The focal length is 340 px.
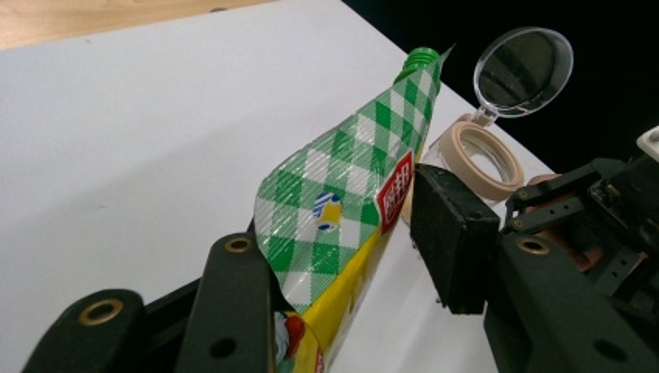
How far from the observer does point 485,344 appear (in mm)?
298

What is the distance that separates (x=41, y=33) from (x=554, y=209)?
0.455 metres

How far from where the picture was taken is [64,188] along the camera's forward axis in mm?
225

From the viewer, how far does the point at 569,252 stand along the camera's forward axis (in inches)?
8.62

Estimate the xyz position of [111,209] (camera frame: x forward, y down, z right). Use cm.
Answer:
(23.0, 1.5, -15.0)

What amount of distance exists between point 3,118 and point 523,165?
59.6 cm

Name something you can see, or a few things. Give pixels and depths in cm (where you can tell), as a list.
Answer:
- pouch (350, 204): 8.2 cm
- jar (484, 160)

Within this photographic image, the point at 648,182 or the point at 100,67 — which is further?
the point at 100,67

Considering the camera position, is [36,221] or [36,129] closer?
[36,221]

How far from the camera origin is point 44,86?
0.263 m

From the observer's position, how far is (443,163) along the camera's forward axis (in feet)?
0.961

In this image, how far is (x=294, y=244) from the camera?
0.075 meters

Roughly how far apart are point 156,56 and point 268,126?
0.424 ft

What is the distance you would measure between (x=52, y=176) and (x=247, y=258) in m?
0.232

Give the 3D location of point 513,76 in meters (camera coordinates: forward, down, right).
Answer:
(0.311, -0.102, 0.171)

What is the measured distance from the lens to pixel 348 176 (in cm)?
8.3

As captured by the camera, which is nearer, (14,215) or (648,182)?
(648,182)

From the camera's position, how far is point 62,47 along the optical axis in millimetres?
292
